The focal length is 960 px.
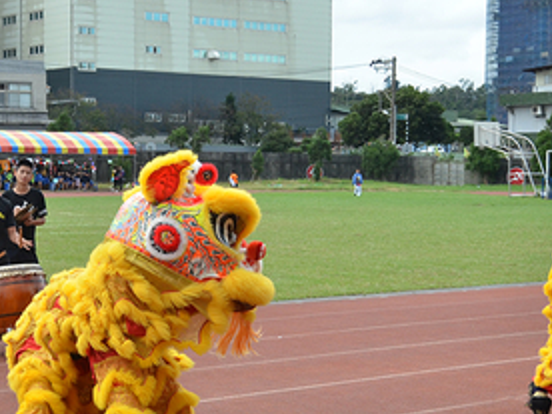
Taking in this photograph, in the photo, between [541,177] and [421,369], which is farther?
[541,177]

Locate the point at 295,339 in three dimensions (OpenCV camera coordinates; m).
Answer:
(0.21, 1.47, 10.71)

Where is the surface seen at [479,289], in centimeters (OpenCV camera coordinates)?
(311, 127, 1510)

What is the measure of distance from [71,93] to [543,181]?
4002cm

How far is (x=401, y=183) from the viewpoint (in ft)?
210

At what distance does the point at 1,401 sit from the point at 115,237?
120 inches

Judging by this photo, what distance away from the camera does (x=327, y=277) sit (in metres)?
15.9

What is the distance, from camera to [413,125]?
247 feet

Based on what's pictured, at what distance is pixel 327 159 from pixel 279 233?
40.0 m

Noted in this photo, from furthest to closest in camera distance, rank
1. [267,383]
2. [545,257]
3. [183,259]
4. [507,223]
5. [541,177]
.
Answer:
[541,177] > [507,223] > [545,257] > [267,383] > [183,259]

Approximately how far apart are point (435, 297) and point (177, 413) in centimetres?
911

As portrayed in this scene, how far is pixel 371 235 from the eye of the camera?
78.6 ft

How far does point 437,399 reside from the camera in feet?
26.6

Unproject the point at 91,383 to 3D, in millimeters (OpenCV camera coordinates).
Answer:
(-1115, 1062, 5710)

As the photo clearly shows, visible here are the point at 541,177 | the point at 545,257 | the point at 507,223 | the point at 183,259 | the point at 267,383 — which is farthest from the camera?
the point at 541,177

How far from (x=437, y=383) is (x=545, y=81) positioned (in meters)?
60.2

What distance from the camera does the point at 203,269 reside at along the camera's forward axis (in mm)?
5224

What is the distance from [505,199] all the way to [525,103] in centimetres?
2199

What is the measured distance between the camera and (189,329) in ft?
17.7

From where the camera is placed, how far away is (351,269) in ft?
55.9

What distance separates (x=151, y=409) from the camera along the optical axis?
17.6 feet

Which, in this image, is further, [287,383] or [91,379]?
[287,383]
